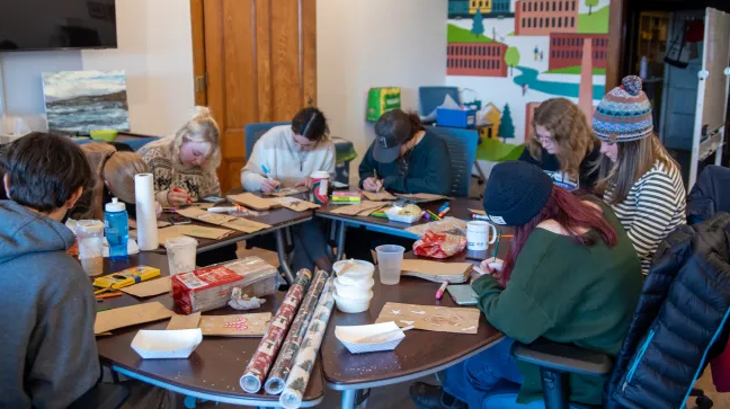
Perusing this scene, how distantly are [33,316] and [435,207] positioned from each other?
6.70 ft

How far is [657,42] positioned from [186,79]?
471 centimetres

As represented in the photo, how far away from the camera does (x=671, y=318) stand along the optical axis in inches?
68.3

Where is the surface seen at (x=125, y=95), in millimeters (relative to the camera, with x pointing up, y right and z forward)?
(684, -1499, 4559)

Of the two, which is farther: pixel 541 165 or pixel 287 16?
pixel 287 16

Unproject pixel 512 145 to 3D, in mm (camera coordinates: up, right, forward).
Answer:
(585, 1467, 7328)

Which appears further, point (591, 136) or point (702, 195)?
point (591, 136)

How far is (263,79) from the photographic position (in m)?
5.40

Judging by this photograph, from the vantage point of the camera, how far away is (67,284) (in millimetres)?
1630

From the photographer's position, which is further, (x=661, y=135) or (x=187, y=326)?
(x=661, y=135)

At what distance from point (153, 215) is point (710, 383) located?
2478 mm

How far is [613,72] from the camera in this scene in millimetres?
6476

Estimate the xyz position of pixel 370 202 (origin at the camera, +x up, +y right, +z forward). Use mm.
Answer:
(11, 24, 3434)

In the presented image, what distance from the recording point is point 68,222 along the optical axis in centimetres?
245

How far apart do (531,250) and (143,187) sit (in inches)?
54.7

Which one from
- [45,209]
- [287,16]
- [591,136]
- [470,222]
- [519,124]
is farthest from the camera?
[519,124]

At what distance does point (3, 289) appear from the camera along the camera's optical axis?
5.23ft

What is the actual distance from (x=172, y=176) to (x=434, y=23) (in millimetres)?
4545

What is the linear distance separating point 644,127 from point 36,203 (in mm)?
1974

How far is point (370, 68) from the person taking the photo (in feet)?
21.8

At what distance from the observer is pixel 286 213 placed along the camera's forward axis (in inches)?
127

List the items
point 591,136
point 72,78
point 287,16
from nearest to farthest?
point 591,136 < point 72,78 < point 287,16

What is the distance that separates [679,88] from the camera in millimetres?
7327
